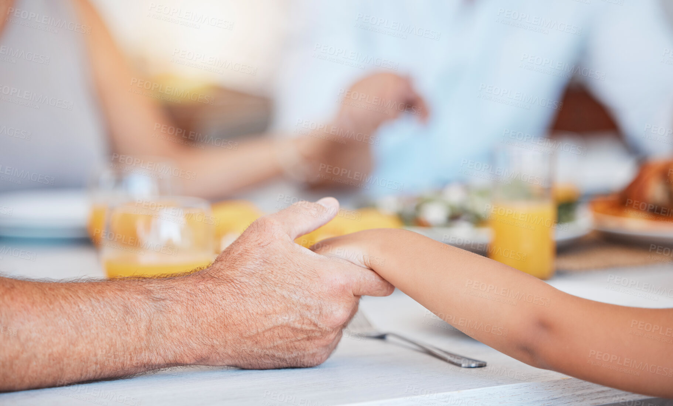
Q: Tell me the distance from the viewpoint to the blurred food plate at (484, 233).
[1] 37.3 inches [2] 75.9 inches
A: 1
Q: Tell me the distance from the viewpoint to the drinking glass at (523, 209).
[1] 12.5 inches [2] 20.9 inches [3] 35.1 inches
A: 3
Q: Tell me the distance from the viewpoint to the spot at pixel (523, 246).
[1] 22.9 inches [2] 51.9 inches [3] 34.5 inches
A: 3
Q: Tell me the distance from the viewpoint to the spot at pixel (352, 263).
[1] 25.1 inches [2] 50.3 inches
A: 1
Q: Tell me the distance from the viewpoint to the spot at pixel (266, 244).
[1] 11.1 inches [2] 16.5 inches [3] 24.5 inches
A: 3
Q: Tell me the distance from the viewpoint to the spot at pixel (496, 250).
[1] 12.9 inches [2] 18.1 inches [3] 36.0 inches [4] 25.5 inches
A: 3
